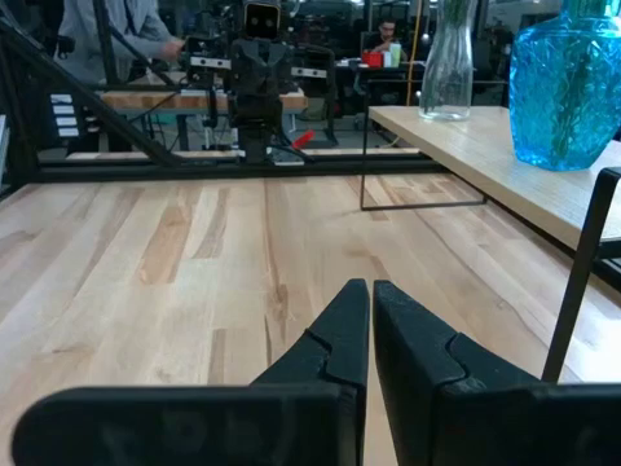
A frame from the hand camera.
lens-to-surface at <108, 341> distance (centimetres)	35.1
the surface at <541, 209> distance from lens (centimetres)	23.8
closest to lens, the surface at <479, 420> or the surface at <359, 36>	surface at <479, 420>
